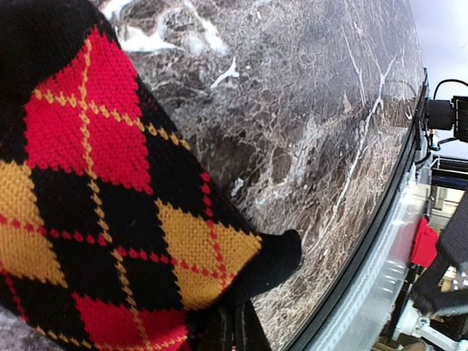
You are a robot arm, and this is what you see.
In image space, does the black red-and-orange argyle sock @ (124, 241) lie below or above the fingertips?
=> above
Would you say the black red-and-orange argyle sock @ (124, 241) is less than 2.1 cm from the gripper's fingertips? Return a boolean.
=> false
